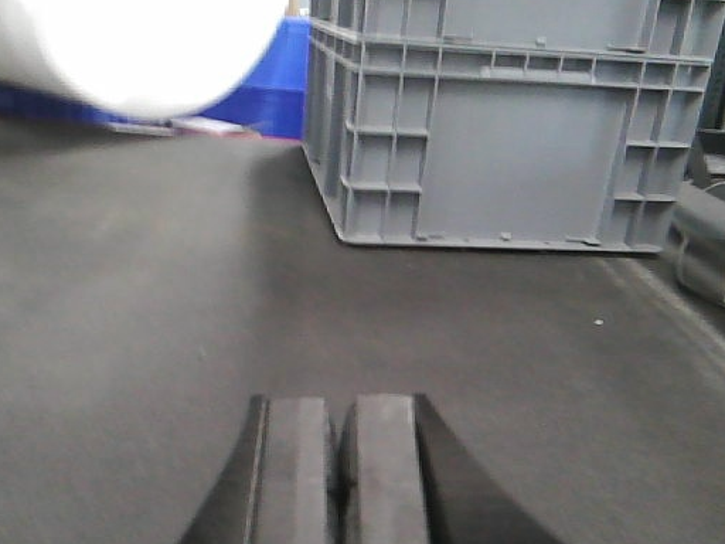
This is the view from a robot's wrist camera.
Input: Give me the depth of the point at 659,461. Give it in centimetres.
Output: Roughly 47.9 centimetres from the viewpoint.
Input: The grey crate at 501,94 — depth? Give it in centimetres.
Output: It's 76.8 centimetres away.
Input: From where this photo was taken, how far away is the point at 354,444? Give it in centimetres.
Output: Its depth is about 9.7 centimetres.
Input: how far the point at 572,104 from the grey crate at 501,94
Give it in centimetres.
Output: Just about 8.2 centimetres.
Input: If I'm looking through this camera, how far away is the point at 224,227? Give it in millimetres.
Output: 841 millimetres or so.
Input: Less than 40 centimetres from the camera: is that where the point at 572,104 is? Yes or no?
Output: No.
